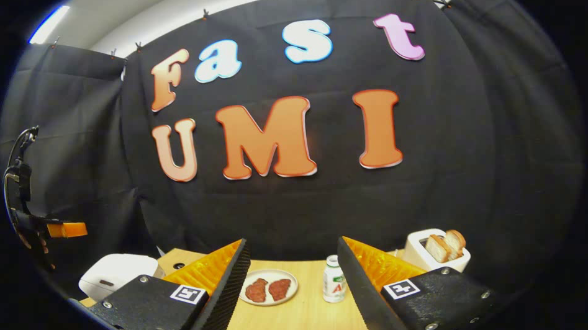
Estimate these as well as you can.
Depth reading at the spot at pixel (411, 237)?

About 47.2 cm.

Is the spot at pixel (319, 264) nearer the camera than the spot at pixel (155, 169), or is it the reverse?

The spot at pixel (319, 264).

Estimate how far from the lens the spot at pixel (291, 224) is.

About 74.7 cm.

Range to the spot at pixel (300, 29)?

About 63.9 cm.

Estimate how far from the lens the spot at pixel (390, 242) is.

About 69.2 cm.

Tell me how far into the scene the spot at pixel (230, 219) sits, measured from the camera.

About 78.6 cm.

